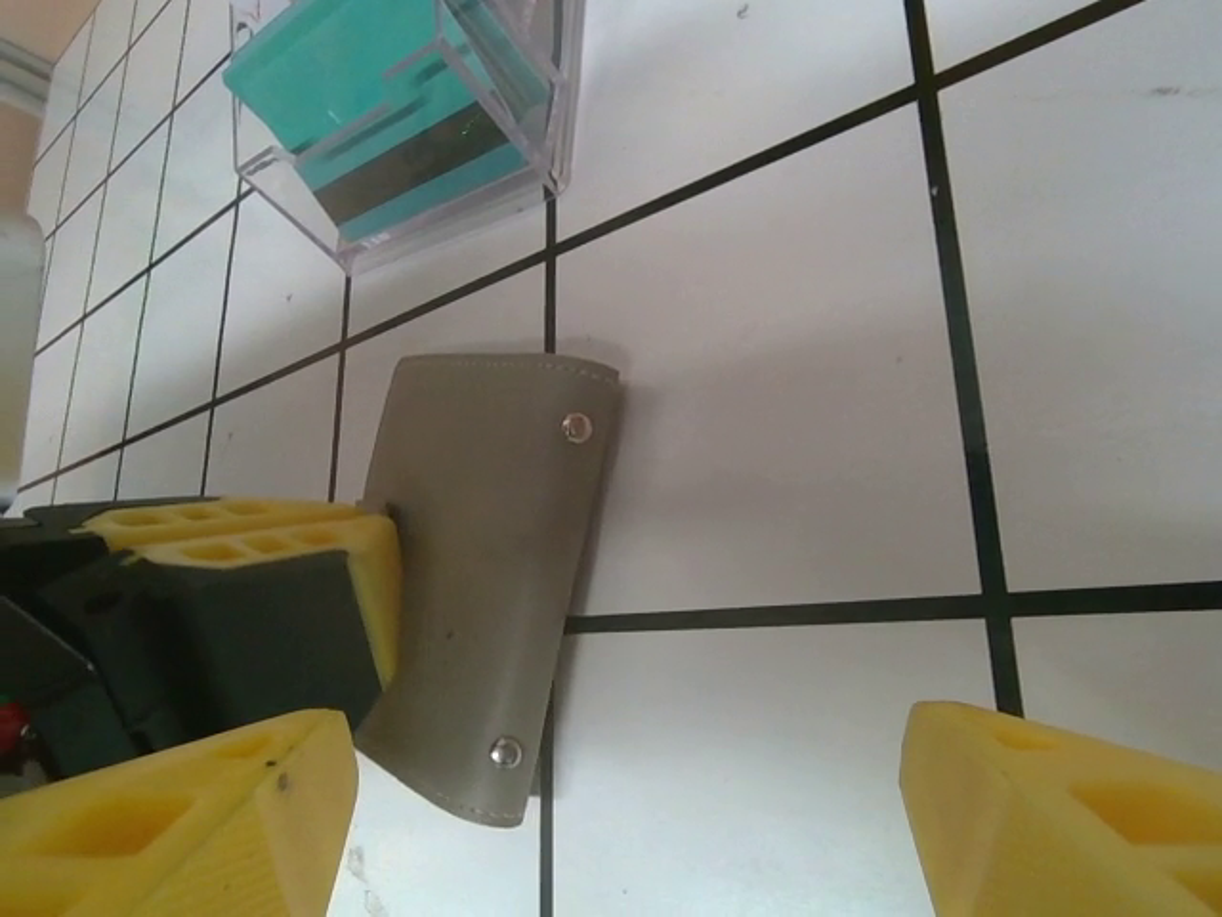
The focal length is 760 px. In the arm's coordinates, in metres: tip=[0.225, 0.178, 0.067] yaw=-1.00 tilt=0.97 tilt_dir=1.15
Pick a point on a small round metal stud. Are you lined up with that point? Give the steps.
Small round metal stud: pixel (506, 753)
Spot straight below the gripper: (828, 724)
Gap right in the image ≈ -0.068 m
Gap up in the image ≈ -0.005 m
Image right, in the arm's axes = (cos(yaw), sin(yaw)) = (cos(-1.00), sin(-1.00)) = (0.540, -0.841)
Image up, in the arm's axes = (-sin(yaw), cos(yaw)) = (0.841, 0.540)
Move = gap right × image right + gap up × image up = -0.068 × (0.540, -0.841) + (-0.005) × (0.841, 0.540) = (-0.041, 0.054) m
New position = tip + move = (0.225, 0.178) + (-0.041, 0.054) = (0.184, 0.232) m
Distance to move = √((-0.041)² + 0.054²) = 0.068 m
Lined up (within 0.02 m)? 0.068 ≥ 0.02, so no
